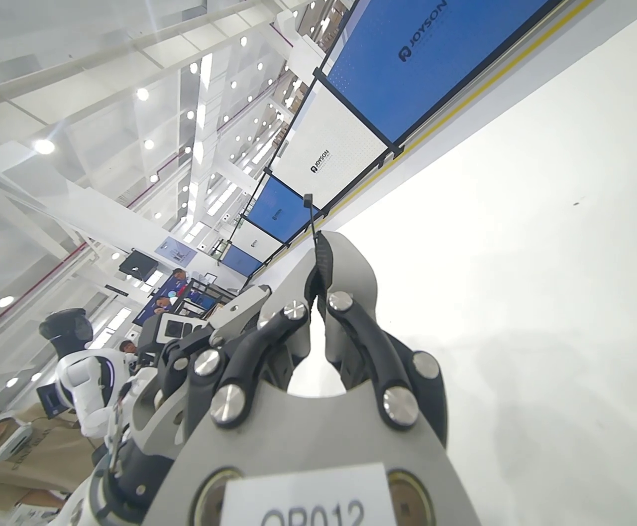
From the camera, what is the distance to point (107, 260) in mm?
6583

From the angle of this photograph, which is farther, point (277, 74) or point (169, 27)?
point (277, 74)

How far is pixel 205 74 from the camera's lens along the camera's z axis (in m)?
6.081

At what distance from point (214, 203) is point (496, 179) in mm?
7841

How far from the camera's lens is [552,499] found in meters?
0.114

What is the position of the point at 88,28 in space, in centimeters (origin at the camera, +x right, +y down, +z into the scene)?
(-450.4, -426.9, 417.5)

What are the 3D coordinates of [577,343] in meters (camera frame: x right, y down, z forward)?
(0.160, 0.058, 0.140)

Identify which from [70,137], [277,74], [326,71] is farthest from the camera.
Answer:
[277,74]

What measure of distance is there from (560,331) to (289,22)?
31.323ft

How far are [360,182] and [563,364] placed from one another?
110.08 inches

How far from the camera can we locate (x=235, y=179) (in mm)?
7111

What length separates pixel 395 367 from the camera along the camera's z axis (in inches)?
2.84

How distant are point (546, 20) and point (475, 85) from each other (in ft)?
1.421

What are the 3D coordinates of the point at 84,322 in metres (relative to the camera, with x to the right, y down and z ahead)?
(-1.399, 0.421, 1.288)

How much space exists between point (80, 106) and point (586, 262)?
6.911 meters

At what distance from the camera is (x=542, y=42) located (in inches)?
51.50

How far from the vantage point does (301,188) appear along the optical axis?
3.189 m

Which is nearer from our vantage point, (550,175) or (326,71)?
(550,175)

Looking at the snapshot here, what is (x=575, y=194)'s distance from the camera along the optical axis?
188 mm

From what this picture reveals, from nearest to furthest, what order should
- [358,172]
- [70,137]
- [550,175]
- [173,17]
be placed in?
[550,175], [358,172], [70,137], [173,17]

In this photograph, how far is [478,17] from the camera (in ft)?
4.834

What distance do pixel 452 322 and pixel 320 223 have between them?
121.72 inches

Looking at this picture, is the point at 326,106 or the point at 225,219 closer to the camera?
the point at 326,106
